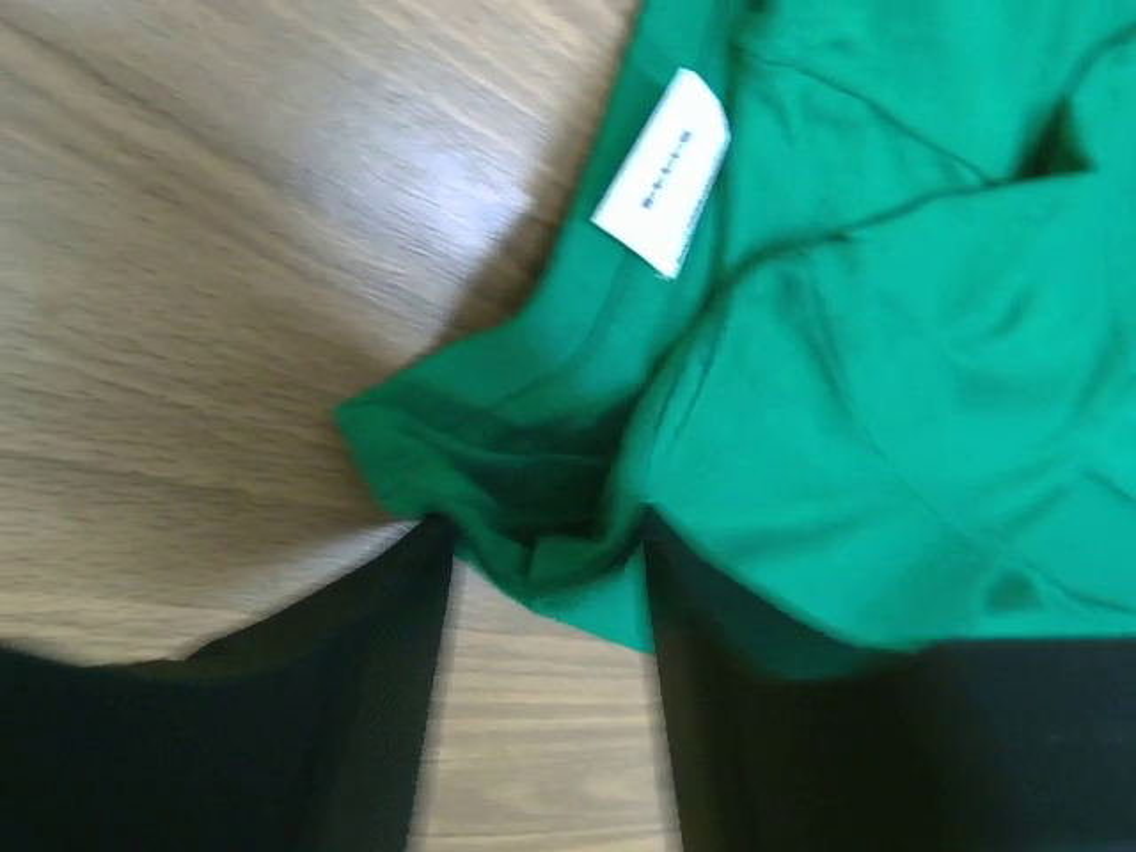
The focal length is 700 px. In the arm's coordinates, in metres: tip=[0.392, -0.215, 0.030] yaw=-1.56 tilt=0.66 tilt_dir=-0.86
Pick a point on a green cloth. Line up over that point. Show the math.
Green cloth: pixel (874, 398)
Spot straight below the gripper: (524, 490)
Error right in the picture ≈ 0.115 m
Error up in the picture ≈ -0.003 m
Picture right, in the arm's axes = (cos(yaw), sin(yaw)) = (cos(-1.56), sin(-1.56)) = (0.011, -1.000)
Picture up, in the arm's axes = (-sin(yaw), cos(yaw)) = (1.000, 0.011)
Move = error right · picture right + error up · picture up = 0.115 · (0.011, -1.000) + (-0.003) · (1.000, 0.011) = (-0.002, -0.115) m
Goal = tip + move = (0.392, -0.215) + (-0.002, -0.115) = (0.390, -0.330) m
Length of the move = √((-0.002)² + (-0.115)²) = 0.115 m
Already lined up (within 0.02 m)? 0.115 ≥ 0.02, so no
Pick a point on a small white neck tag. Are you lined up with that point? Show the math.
Small white neck tag: pixel (652, 203)
Spot straight below the gripper: (524, 490)
Error right in the picture ≈ 0.031 m
Error up in the picture ≈ 0.060 m
Picture right, in the arm's axes = (cos(yaw), sin(yaw)) = (cos(-1.56), sin(-1.56)) = (0.011, -1.000)
Picture up, in the arm's axes = (-sin(yaw), cos(yaw)) = (1.000, 0.011)
Move = error right · picture right + error up · picture up = 0.031 · (0.011, -1.000) + 0.060 · (1.000, 0.011) = (0.060, -0.030) m
Goal = tip + move = (0.392, -0.215) + (0.060, -0.030) = (0.452, -0.245) m
Length of the move = √(0.060² + (-0.030)²) = 0.067 m
Lined up (within 0.02 m)? 0.067 ≥ 0.02, so no
